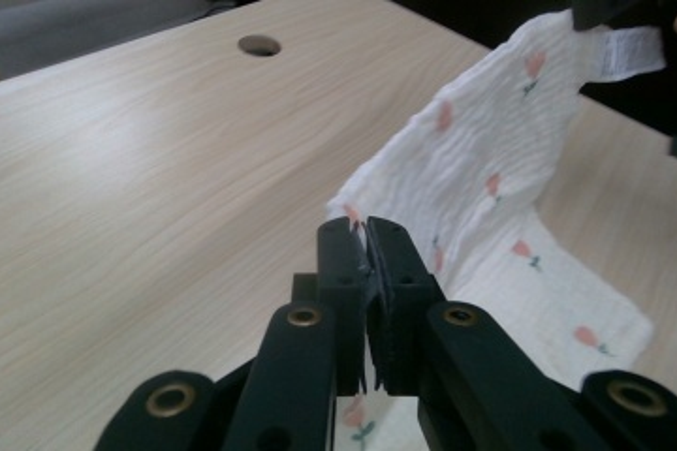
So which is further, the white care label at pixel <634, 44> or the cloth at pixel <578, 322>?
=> The cloth.
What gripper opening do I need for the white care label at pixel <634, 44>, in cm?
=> 3.7 cm.
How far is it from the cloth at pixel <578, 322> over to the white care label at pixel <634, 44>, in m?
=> 0.187 m.
